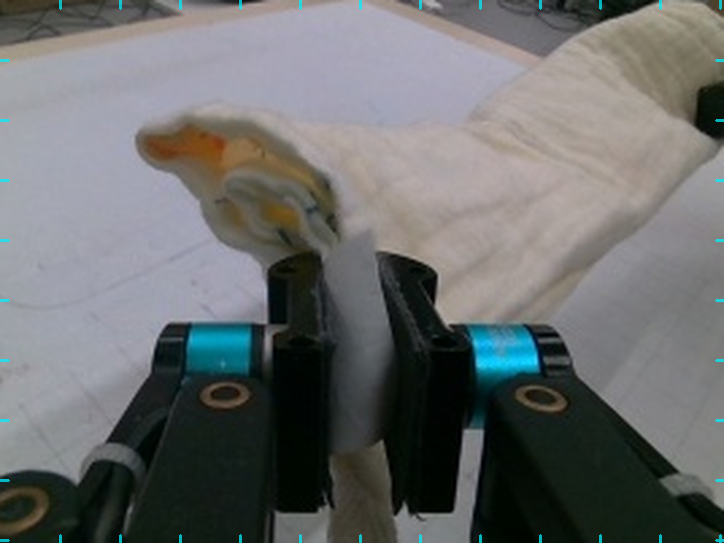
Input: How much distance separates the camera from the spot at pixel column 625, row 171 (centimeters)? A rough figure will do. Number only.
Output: 23
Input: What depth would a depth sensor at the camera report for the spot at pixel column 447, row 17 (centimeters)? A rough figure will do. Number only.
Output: 283
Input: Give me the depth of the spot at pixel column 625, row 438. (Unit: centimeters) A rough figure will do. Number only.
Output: 7
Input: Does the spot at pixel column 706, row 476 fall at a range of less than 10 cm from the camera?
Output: No
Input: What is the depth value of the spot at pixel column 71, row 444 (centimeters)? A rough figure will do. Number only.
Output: 18
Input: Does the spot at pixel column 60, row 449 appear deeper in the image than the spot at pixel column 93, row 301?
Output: No
